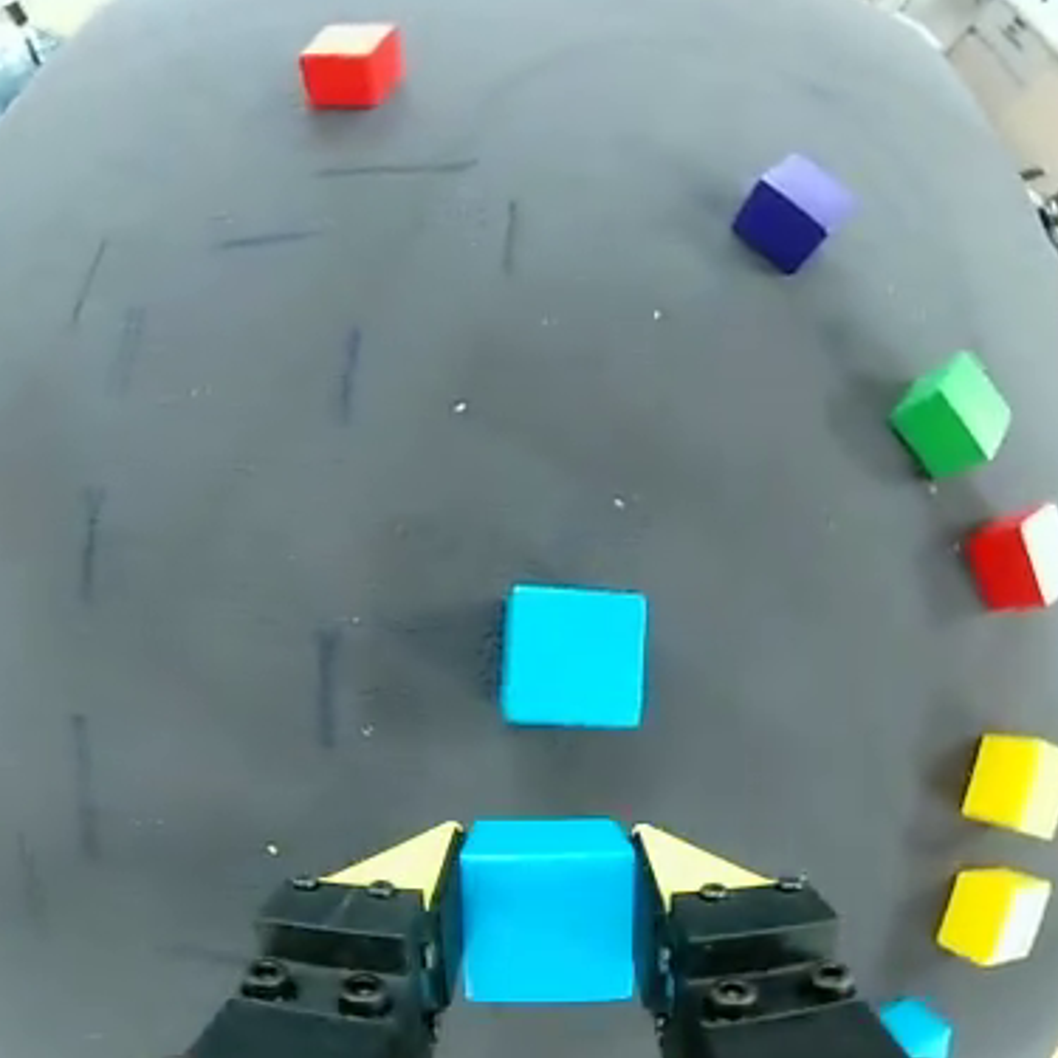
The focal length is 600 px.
Along the camera's viewing axis, the purple cube at 791,213 is sixteen centimetres out.
Seen from the camera, the green cube at 949,418 lies at a depth of sixteen centimetres.
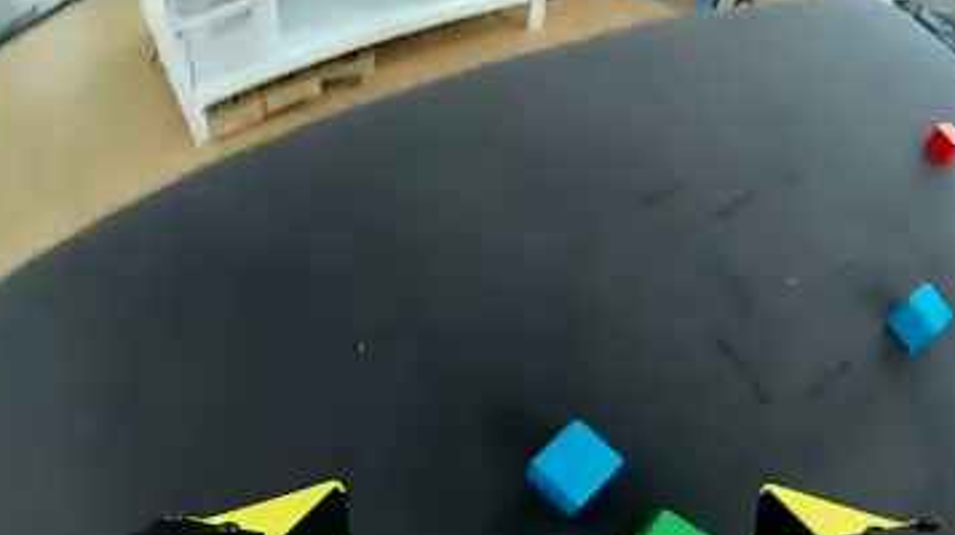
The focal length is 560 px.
Along the camera's viewing axis, the blue cube at 573,464 is twenty-four centimetres out.
